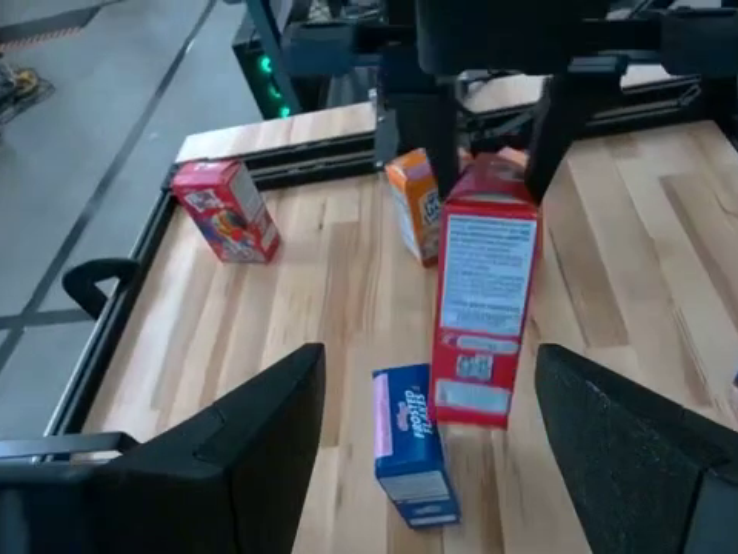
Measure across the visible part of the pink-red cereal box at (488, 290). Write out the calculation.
Physical span ≈ 3.9 cm
Edges: (439, 287), (528, 293)
Span in pixels = √((528 − 439)² + (293 − 287)²) = 89 px
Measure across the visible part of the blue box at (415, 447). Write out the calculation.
Physical span ≈ 4.0 cm
Edges: (373, 456), (440, 442)
Span in pixels = √((440 − 373)² + (456 − 442)²) = 68 px
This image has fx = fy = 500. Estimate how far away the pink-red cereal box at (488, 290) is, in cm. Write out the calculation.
Distance = focal length × physical span / span in pixels = 500 × 3.9 / 89 = 21.9 cm
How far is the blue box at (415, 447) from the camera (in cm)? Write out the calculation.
Distance = focal length × physical span / span in pixels = 500 × 4.0 / 68 = 29.4 cm
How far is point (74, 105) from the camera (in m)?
3.305
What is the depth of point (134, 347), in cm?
56.5
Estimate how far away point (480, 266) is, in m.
0.217
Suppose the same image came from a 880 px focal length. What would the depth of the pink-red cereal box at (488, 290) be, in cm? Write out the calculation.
Distance = focal length × physical span / span in pixels = 880 × 3.9 / 89 = 38.6 cm
